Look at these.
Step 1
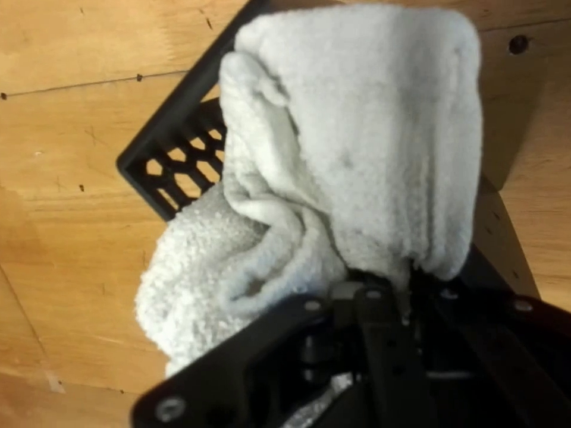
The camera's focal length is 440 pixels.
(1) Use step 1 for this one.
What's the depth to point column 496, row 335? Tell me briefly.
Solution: The camera is 4 inches from point column 496, row 335.
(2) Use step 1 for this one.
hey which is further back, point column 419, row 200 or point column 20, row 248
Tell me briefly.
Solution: Point column 20, row 248 sits farther back.
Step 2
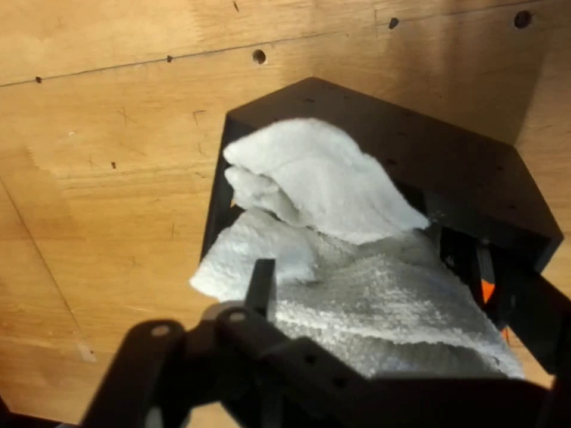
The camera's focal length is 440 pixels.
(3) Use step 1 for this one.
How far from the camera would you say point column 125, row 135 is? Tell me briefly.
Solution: Estimated at 13 inches.
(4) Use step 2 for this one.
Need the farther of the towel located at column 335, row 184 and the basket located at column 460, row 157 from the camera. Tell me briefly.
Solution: The basket is further away.
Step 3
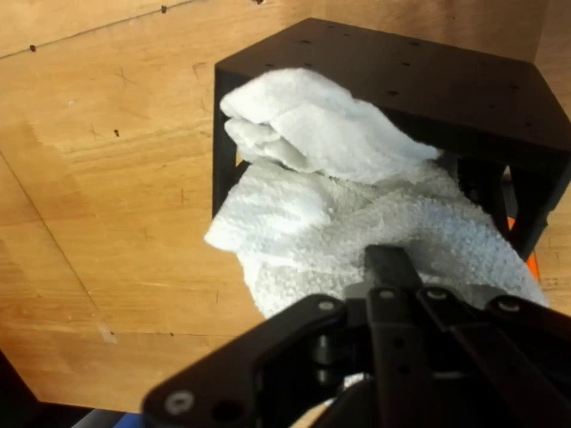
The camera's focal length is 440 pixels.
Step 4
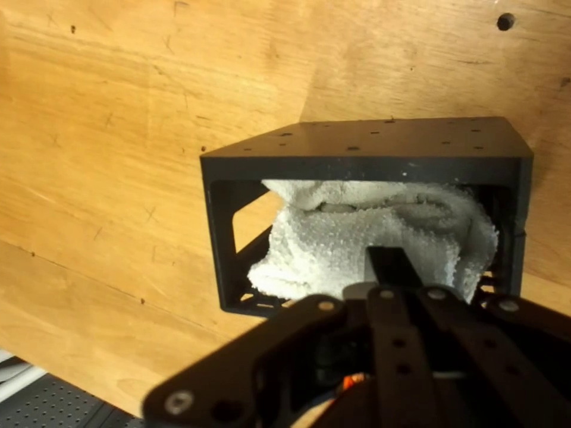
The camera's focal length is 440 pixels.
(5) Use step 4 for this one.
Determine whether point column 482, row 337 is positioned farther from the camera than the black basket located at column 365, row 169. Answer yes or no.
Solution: no
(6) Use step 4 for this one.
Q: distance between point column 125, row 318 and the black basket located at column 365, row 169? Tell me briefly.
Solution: The distance is about 14 inches.
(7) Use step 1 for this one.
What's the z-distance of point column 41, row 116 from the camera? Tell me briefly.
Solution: Somewhere near 13 inches.
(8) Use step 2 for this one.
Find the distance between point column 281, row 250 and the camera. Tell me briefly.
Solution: Maybe 7 inches.
